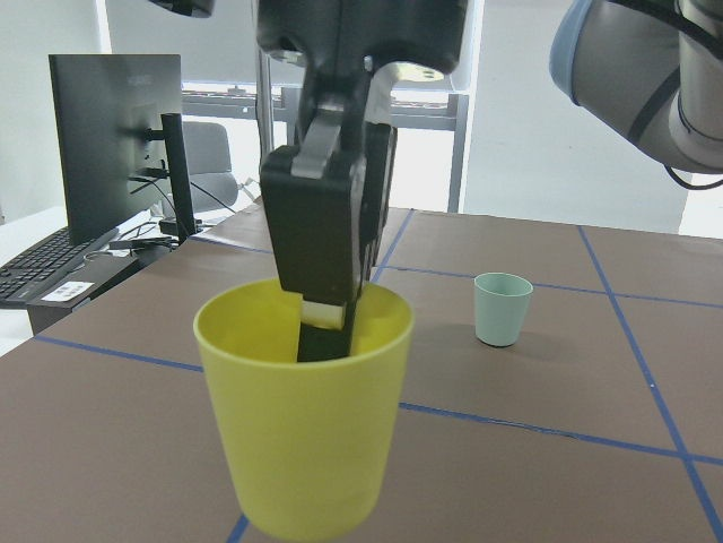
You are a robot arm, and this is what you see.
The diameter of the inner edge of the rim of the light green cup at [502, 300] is 0.066 meters.
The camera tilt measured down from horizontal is 23°.
